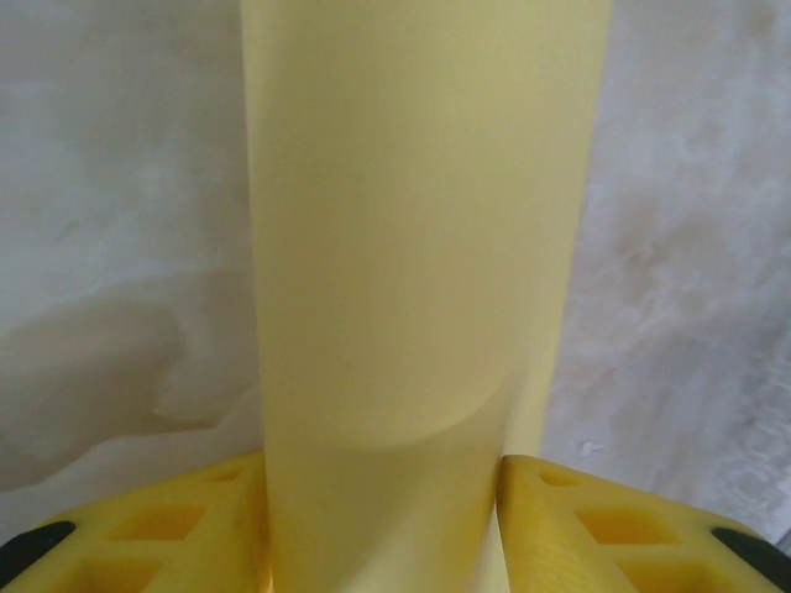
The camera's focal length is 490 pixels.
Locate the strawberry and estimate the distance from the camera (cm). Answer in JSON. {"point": null, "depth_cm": null}
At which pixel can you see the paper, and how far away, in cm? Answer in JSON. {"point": [420, 247], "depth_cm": 7.5}
